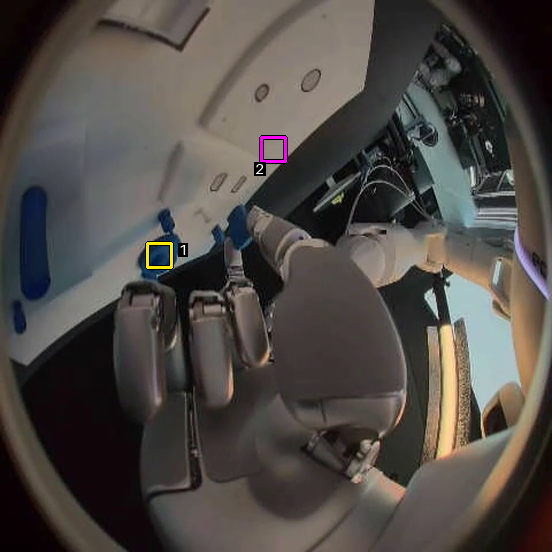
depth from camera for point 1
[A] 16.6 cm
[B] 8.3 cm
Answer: A
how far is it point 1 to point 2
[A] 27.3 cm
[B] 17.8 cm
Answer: B
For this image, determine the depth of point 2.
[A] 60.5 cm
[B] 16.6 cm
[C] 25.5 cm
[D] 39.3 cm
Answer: B
